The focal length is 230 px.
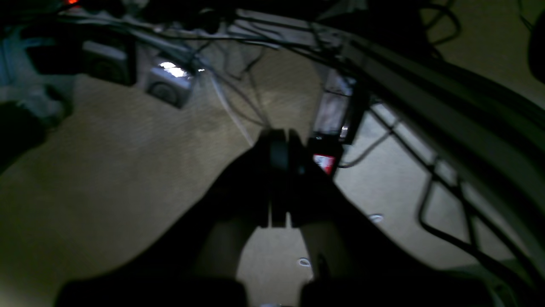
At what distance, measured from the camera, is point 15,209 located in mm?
895

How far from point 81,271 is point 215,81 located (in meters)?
1.261

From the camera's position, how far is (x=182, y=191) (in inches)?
31.99

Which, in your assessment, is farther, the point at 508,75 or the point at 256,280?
the point at 256,280

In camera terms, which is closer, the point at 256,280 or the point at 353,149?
the point at 353,149

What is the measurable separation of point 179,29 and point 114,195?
0.692 meters

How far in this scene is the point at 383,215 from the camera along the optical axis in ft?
2.894

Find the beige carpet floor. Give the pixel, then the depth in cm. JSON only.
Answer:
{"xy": [107, 178], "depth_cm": 78.8}

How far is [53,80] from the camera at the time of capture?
59.4 cm

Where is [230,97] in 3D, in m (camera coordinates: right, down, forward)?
(-0.122, -0.154, 0.615)

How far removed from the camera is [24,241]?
101.9 centimetres

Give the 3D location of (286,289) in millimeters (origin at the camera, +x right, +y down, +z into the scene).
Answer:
(50, 691, 1197)

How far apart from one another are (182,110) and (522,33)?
858 millimetres

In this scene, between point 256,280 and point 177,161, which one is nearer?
point 177,161

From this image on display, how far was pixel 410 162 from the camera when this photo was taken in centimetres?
74.2

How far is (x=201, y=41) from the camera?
52.9 centimetres

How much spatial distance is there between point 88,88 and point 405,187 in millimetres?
1008

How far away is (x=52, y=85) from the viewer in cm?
60.2

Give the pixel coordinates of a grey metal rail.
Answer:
(447,119)
